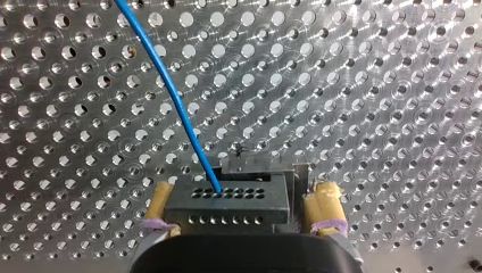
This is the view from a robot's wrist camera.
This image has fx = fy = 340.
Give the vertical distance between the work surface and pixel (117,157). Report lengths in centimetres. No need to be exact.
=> 0
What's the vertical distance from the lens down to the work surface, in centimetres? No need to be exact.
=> 24
